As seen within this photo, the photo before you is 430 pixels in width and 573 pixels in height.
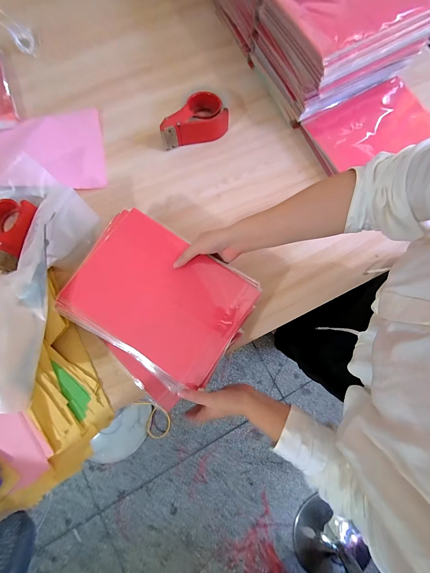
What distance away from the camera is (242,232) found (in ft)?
1.30

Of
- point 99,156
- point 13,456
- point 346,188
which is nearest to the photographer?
point 346,188

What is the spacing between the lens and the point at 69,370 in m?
0.50

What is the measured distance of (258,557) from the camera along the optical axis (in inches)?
44.94

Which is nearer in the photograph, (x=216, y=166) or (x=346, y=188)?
(x=346, y=188)

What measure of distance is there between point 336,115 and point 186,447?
1409mm

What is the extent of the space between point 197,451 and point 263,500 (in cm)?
37.8

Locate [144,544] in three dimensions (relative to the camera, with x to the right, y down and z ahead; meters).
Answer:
(-0.302, 1.140, 1.141)

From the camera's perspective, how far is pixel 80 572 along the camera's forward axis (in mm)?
1125

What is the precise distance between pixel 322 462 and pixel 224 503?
1129 millimetres

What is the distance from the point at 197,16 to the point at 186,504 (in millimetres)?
1828

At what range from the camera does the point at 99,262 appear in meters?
0.47

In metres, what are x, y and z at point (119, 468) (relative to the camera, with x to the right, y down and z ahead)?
(-0.433, 0.840, 1.192)

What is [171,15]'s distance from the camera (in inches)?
26.35

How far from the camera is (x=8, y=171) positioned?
1.711 ft

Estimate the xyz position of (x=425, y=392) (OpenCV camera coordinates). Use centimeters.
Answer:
(18.4, 9.2, 20.2)

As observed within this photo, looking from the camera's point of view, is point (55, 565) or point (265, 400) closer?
point (265, 400)

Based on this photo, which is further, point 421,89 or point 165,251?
point 421,89

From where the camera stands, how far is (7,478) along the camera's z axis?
45.4cm

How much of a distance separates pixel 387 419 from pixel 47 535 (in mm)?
1573

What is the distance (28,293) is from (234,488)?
1259mm

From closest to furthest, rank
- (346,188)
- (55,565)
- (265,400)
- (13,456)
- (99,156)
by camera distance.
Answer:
(346,188), (265,400), (13,456), (99,156), (55,565)

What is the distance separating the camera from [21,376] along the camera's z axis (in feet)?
1.38
